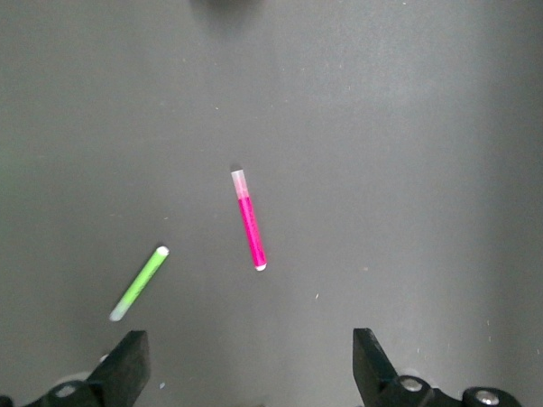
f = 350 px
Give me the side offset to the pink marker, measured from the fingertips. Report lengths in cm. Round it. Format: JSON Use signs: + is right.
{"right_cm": -2}

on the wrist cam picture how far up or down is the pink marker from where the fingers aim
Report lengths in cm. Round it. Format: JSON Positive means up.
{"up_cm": 4}

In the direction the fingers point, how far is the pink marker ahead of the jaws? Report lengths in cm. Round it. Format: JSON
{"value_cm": 29}

